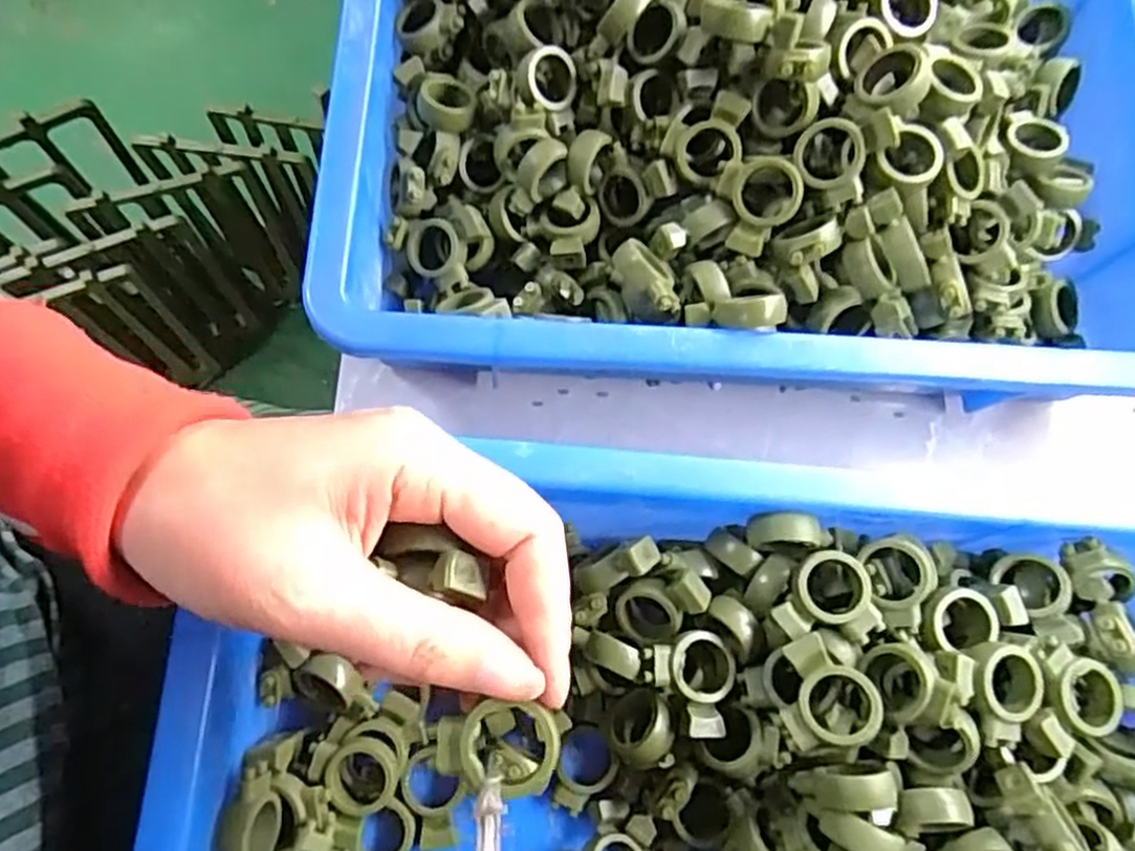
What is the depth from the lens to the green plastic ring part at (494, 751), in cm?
20.4
